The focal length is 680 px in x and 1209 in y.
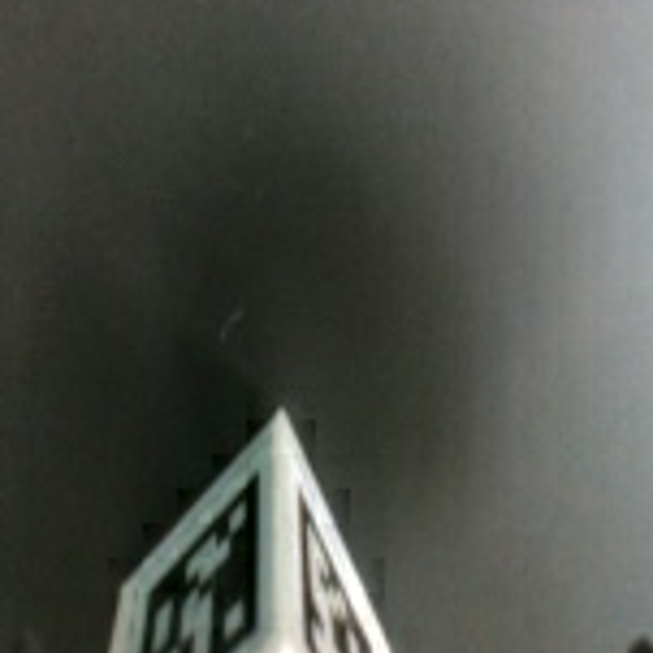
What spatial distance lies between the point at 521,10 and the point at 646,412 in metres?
0.04

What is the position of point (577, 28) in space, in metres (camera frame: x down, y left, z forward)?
(-0.022, -0.033, 0.092)

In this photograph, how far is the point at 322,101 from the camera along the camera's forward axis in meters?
0.09

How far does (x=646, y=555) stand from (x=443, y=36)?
5.9 centimetres

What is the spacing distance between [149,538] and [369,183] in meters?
0.04

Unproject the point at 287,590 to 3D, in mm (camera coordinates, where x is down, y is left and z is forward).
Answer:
(18, 5, 81)

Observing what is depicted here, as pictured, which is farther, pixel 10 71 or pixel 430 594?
pixel 430 594

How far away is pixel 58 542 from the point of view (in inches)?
4.02

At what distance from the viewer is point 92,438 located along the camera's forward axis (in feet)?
0.32

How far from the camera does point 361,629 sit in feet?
0.33

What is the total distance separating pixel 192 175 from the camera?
92mm

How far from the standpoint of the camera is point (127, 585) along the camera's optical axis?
0.10 metres

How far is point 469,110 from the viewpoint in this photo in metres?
0.09

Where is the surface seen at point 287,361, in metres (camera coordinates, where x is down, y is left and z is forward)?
(0.003, 0.006, 0.099)

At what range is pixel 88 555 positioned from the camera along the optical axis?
10.3 cm

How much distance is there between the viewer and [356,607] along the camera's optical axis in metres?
0.10
